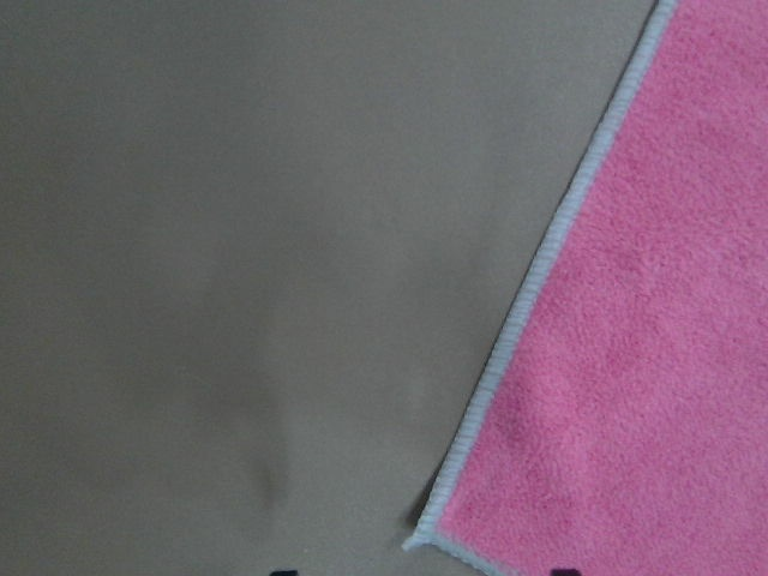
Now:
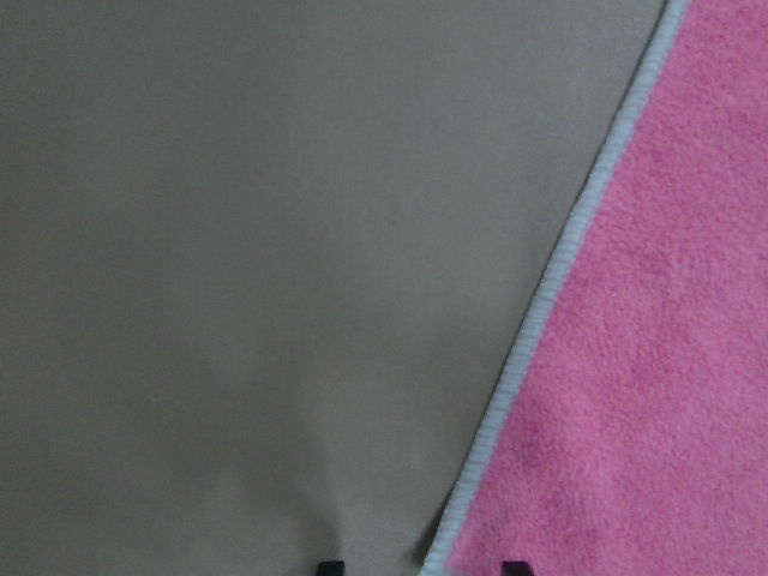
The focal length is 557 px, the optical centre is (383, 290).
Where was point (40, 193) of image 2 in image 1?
[79, 189]
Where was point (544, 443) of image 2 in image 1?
[526, 420]
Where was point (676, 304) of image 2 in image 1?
[647, 297]
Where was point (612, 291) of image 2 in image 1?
[590, 285]
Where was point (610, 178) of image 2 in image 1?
[590, 183]
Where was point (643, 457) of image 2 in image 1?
[615, 434]
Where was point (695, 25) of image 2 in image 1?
[671, 46]
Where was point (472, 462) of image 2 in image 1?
[461, 436]
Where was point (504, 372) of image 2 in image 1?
[492, 356]
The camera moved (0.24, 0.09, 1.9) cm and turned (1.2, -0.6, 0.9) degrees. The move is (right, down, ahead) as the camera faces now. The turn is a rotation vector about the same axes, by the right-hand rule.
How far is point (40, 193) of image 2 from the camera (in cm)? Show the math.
In image 1: (79, 189)
Lens distortion: small
Corrected for the turn = (79, 189) rotated by (-1.2, 0.6, -0.9) degrees = (86, 206)
Disparity in x = 86 - 40 = 46 px
Pixels from centre = 86 - 383 = -297 px
Depth = (focal length * move right - pixels from centre * move ahead) / disparity = (557 * 0.24 - (-297) * 1.9) / 46 = (133.68 - (-564.3)) / 46 = 697.98 / 46 = 15.2 cm
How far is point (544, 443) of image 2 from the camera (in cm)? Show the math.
In image 1: (526, 420)
Lens distortion: small
Corrected for the turn = (526, 420) rotated by (-1.2, 0.6, -0.9) degrees = (535, 430)
Disparity in y = 430 - 443 = -13 px
Pixels from centre = 430 - 290 = 140 px
Depth = (focal length * move down - pixels from centre * move ahead) / disparity = (557 * 0.09 - 140 * 1.9) / (-13) = (50.13 - 266) / (-13) = -215.87 / (-13) = 16.6 cm
